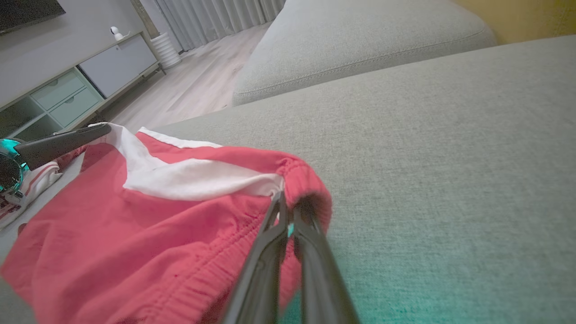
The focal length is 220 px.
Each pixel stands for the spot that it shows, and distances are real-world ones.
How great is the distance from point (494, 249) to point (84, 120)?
250.3 centimetres

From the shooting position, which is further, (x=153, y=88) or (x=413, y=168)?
(x=153, y=88)

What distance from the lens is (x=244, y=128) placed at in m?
0.255

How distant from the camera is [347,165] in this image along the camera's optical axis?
16.3 centimetres

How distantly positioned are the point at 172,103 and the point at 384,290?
2025 mm

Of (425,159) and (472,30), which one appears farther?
(472,30)

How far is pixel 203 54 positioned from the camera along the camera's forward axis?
9.319 ft

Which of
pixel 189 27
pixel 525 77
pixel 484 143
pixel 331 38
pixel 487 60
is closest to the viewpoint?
pixel 484 143

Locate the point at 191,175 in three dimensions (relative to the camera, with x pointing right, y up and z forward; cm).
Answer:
(-7.3, 0.3, 16.6)

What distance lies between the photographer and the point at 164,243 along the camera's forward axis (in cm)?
14.2

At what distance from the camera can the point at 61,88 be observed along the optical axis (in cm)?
161.7

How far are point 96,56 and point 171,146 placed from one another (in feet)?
8.174

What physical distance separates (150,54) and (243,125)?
2.998m

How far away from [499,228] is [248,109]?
0.281 meters

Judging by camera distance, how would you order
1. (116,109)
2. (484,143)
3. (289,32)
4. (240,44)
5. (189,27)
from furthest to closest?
1. (189,27)
2. (240,44)
3. (116,109)
4. (289,32)
5. (484,143)

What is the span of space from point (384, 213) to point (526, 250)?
64 millimetres

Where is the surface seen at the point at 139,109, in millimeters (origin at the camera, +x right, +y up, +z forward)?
(-1331, 637, 1947)

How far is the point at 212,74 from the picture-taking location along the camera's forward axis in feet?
6.470

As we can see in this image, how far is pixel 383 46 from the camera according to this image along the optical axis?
1.319 feet

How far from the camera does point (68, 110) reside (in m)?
1.655

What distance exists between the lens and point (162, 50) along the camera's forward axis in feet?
8.956

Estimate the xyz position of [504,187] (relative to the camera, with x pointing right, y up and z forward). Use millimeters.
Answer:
(120, -4, 119)

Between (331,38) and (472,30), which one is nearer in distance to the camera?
(472,30)
